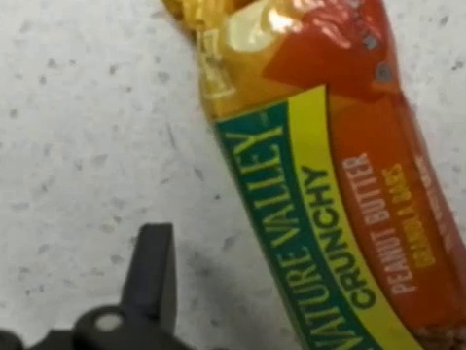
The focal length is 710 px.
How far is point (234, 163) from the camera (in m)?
0.148
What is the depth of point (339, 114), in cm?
13.9
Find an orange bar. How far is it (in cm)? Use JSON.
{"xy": [333, 176], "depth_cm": 14.5}
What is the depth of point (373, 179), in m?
0.144
